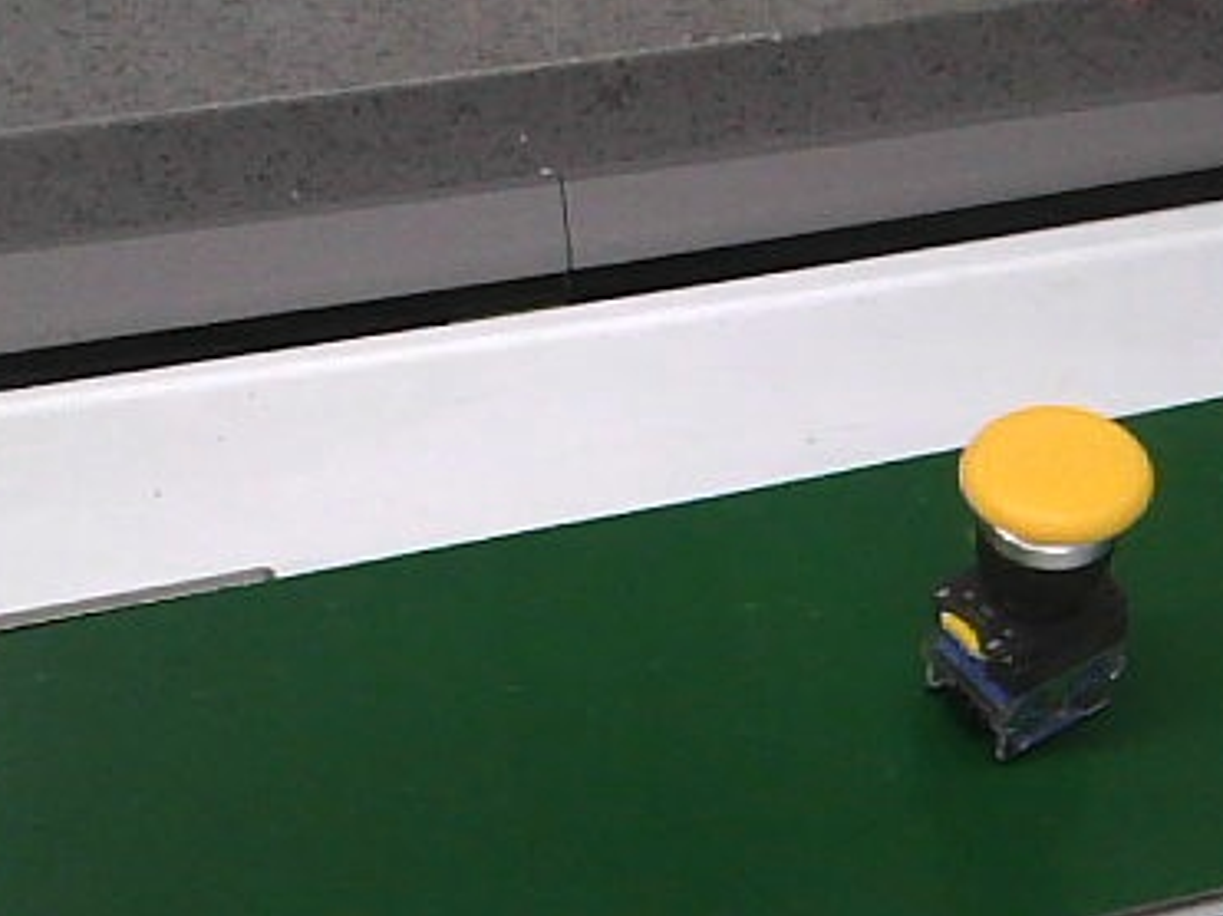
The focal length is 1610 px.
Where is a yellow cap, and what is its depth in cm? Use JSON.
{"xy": [1056, 472], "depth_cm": 32.3}
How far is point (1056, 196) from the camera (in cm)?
61.1
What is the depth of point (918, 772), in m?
0.37
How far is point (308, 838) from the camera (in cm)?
36.6
